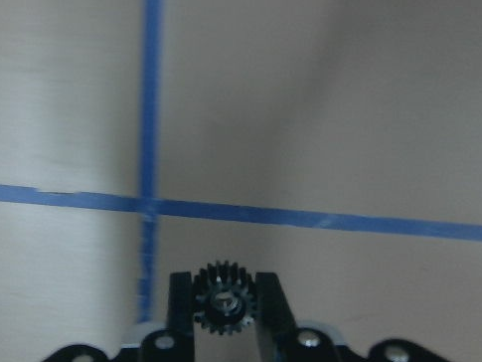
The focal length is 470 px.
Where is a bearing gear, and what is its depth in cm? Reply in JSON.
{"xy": [223, 285], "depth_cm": 15.7}
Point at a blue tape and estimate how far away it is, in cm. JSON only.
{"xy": [150, 218], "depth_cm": 28.6}
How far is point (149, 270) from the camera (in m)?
0.296
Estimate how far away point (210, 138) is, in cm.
27.0
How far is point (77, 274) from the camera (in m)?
0.294
